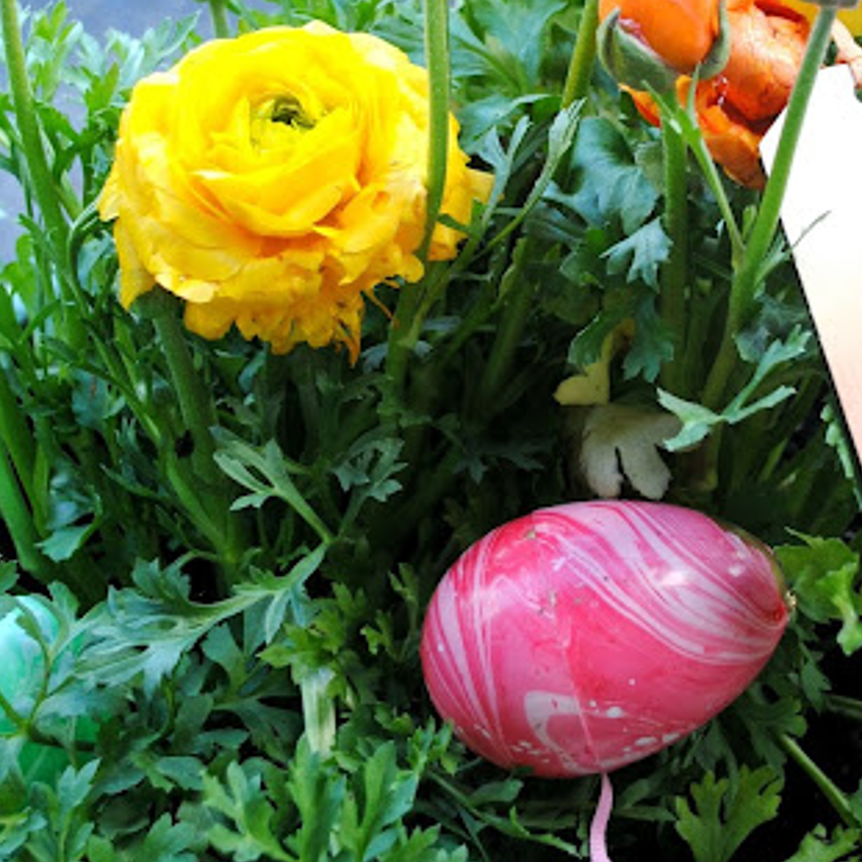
the small yellow flower @ (281, 184)–the pink marbled easter egg @ (597, 633) distance: 0.095 m
depth reading for the green stem @ (766, 225): 0.474 m
lens-to-pink string @ (600, 849) distance: 0.493 m
the pink string @ (600, 849) / the green stem @ (766, 225) distance: 0.113 m
